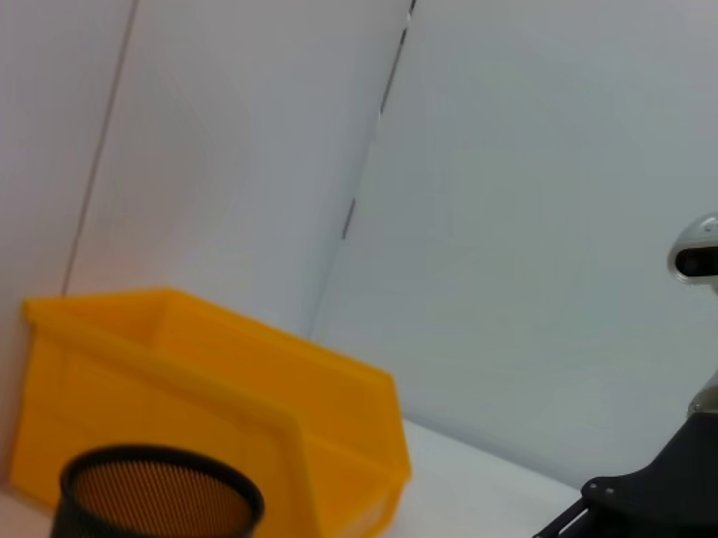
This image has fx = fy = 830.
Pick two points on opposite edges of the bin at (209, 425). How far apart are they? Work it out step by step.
True size ≈ 24.3 cm
Edge pixels: (23, 377), (391, 522)
Size in the image = √((391 - 23)² + (522 - 377)²) = 396 px
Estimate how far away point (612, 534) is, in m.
0.416
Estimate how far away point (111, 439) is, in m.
0.478
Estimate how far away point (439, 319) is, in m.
0.876
